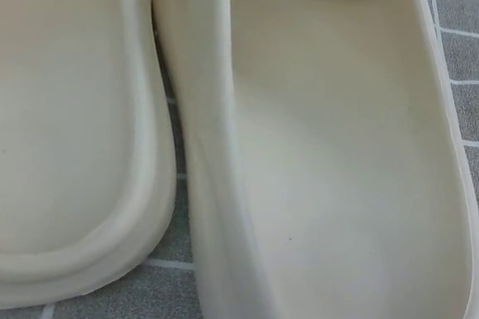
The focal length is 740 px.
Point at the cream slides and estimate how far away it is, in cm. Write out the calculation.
Location: (320, 143)
Opposite edges: (188, 172), (458, 130)
Span in the image = √((458 − 188)² + (172 − 130)²) = 273 px
Actual span ≈ 9.3 cm
Depth = focal length × actual span ÷ span in the image = 740 × 9.3 ÷ 273 = 25.2 cm
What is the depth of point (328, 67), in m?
0.302
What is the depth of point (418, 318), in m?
0.220
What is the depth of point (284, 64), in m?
0.298
